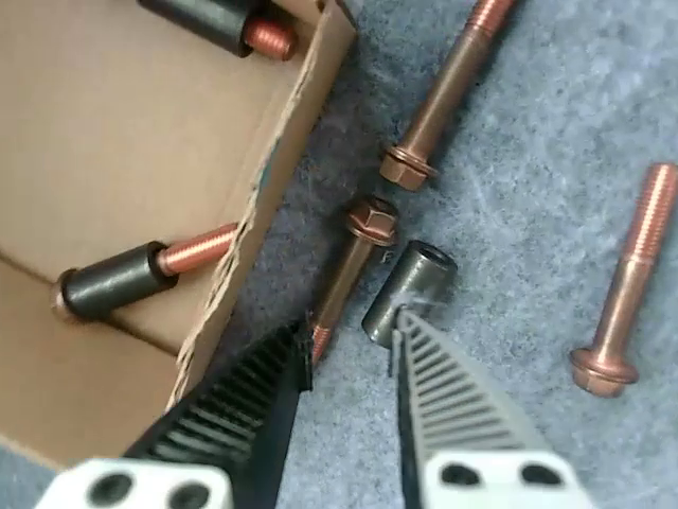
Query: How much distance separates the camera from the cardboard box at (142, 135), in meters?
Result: 0.163 meters
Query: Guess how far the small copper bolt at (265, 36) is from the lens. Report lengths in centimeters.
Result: 13.7 centimeters
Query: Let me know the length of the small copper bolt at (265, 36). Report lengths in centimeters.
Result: 1.5 centimeters
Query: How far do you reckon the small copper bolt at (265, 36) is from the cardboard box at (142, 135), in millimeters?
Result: 57 millimeters
